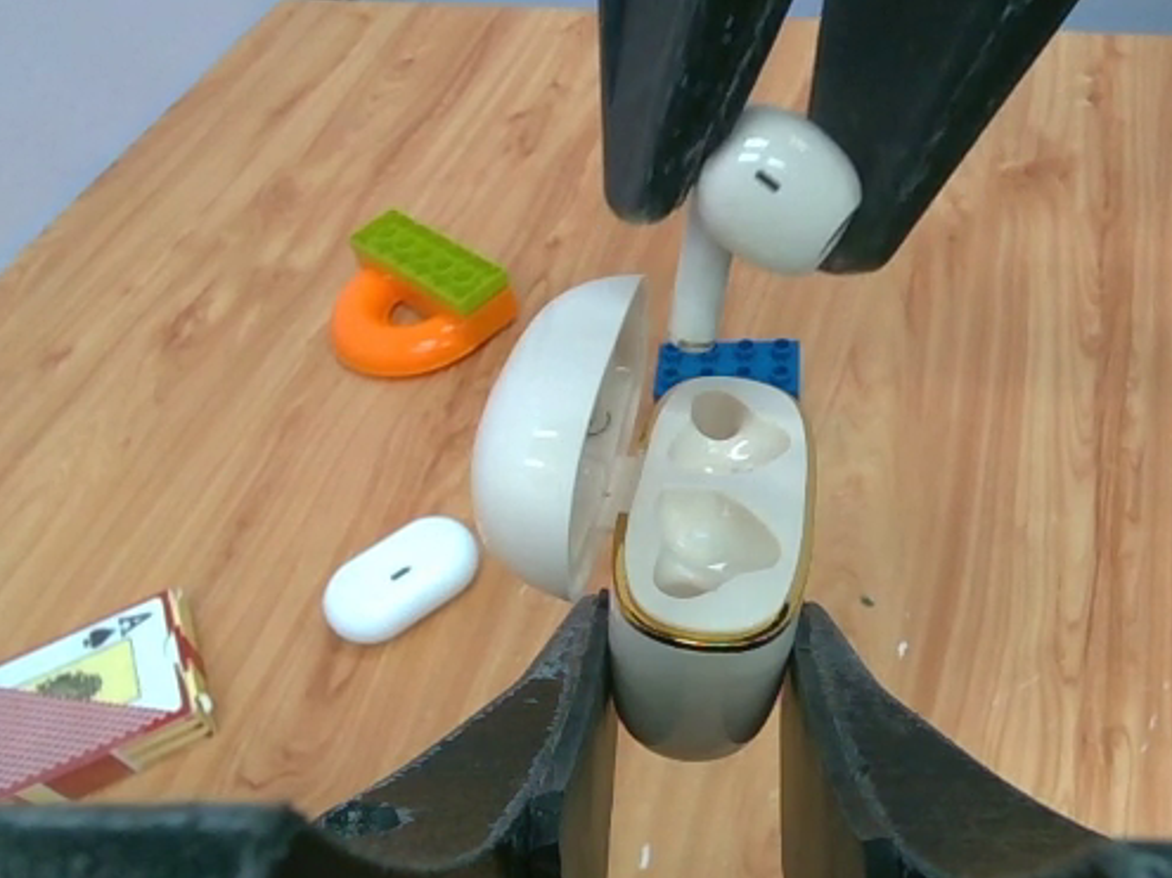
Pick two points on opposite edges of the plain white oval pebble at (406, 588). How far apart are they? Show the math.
Physical size ~ 3.8 cm
Endpoints: (377, 542), (424, 616)
Size in the image = sqrt((424 - 377)**2 + (616 - 542)**2) = 88 px
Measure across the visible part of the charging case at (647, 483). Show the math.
Physical size ~ 4.8 cm
Endpoints: (526, 328), (785, 660)
Size in the image = sqrt((785 - 526)**2 + (660 - 328)**2) = 421 px
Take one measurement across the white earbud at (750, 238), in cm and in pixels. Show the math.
Physical size ~ 1.4 cm
Endpoints: (695, 197), (800, 274)
Size in the image = sqrt((800 - 695)**2 + (274 - 197)**2) = 130 px
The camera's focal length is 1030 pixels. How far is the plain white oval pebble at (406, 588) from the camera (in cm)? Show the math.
Depth = focal length * physical size / size in the image = 1030 * 3.8 / 88 = 44.5 cm
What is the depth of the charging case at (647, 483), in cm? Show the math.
Depth = focal length * physical size / size in the image = 1030 * 4.8 / 421 = 11.7 cm
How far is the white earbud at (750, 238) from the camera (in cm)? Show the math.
Depth = focal length * physical size / size in the image = 1030 * 1.4 / 130 = 11.1 cm
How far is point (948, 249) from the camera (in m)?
0.546
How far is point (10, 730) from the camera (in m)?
0.393
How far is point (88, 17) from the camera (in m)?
0.653
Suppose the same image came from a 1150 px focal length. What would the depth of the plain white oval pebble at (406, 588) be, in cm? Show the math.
Depth = focal length * physical size / size in the image = 1150 * 3.8 / 88 = 49.7 cm
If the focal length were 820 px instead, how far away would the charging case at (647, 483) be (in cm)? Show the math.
Depth = focal length * physical size / size in the image = 820 * 4.8 / 421 = 9.3 cm
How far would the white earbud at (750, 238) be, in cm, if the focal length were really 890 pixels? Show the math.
Depth = focal length * physical size / size in the image = 890 * 1.4 / 130 = 9.6 cm
